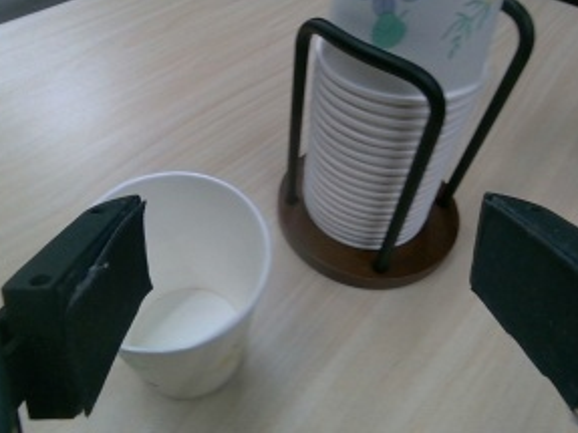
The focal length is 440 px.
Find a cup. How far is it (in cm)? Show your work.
Pixel: (206, 230)
Endpoints: (181, 173), (204, 393)
Apparent size = sqrt((204 - 181)^2 + (393 - 173)^2) = 221 px
Real size: about 9.4 cm
Depth = focal length * real size / apparent size = 440 * 9.4 / 221 = 18.7 cm
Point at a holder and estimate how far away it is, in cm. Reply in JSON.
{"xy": [391, 266], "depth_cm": 23.0}
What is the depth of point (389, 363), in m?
0.21
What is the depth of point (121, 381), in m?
0.20
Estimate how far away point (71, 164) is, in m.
0.29
